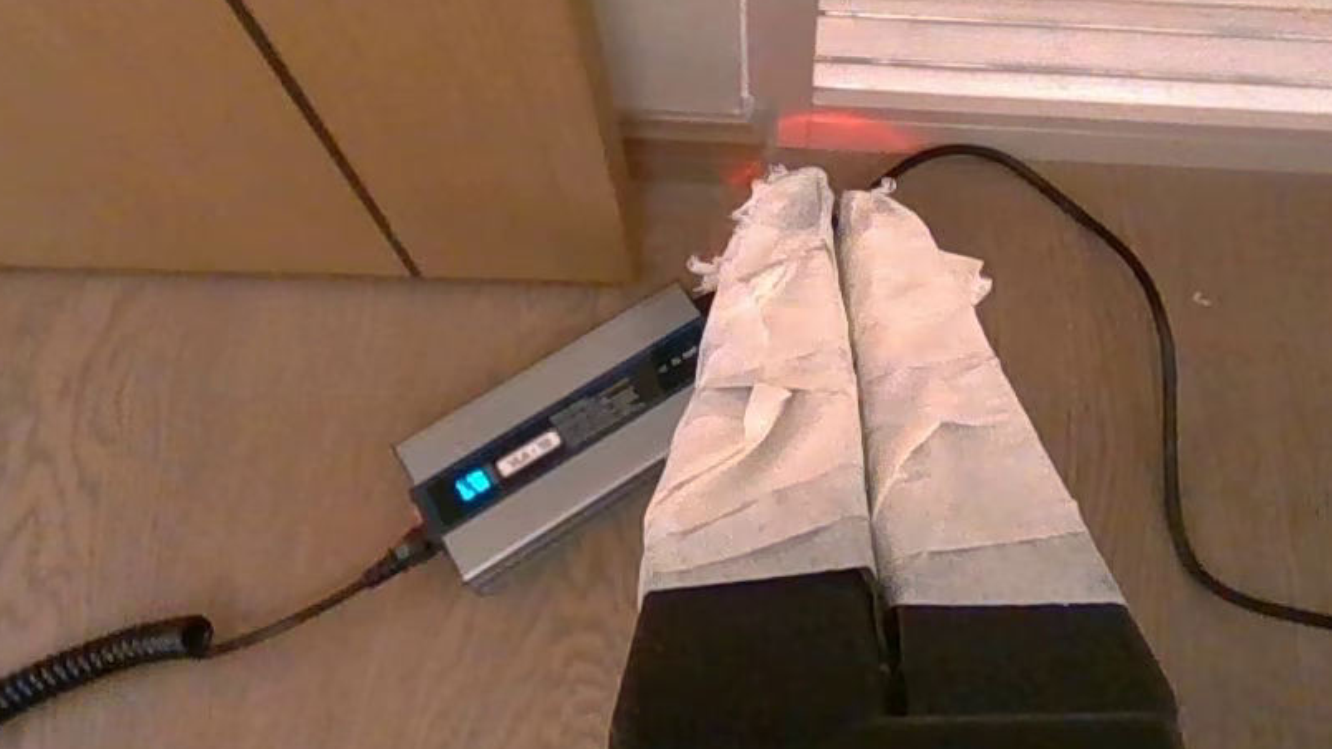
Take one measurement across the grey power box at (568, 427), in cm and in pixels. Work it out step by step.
Physical span ~ 10.3 cm
Edges: (530, 368), (614, 497)
Apparent span = sqrt((614 - 530)**2 + (497 - 368)**2) = 154 px
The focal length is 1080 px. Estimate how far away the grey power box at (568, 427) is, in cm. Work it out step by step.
Distance = focal length * physical span / apparent span = 1080 * 10.3 / 154 = 72.2 cm
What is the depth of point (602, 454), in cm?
69.5
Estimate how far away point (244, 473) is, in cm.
74.3
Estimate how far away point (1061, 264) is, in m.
0.803
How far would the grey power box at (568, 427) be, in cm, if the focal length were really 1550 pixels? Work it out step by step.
Distance = focal length * physical span / apparent span = 1550 * 10.3 / 154 = 103.7 cm
